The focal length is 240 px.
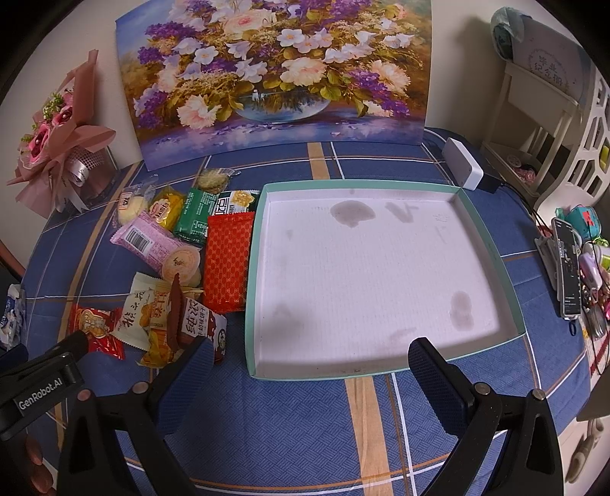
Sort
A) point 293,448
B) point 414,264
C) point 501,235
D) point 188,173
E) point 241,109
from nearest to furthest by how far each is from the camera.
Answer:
point 293,448 → point 414,264 → point 501,235 → point 241,109 → point 188,173

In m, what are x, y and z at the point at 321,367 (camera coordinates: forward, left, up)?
(0.198, -0.011, -0.089)

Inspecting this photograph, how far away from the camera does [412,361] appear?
97 mm

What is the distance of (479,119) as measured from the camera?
41.4 cm

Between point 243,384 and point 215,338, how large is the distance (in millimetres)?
50

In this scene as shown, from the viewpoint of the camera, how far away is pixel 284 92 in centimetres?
32.3

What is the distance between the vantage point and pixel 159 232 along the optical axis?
23.4 cm

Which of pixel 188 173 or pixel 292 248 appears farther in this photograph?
pixel 188 173

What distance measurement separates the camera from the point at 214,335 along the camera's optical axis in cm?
19.2

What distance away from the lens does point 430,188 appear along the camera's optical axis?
11.56 inches

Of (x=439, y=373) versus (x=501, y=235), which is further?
(x=501, y=235)

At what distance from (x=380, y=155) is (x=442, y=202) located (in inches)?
5.67

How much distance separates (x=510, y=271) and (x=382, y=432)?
0.902ft

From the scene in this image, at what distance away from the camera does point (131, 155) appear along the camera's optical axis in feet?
1.365

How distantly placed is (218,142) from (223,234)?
0.253 metres

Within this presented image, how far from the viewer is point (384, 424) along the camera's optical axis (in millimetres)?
167

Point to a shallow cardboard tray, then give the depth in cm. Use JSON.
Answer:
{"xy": [492, 244], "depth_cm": 23.5}

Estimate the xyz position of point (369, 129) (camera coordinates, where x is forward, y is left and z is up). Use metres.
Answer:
(0.382, -0.116, 0.267)
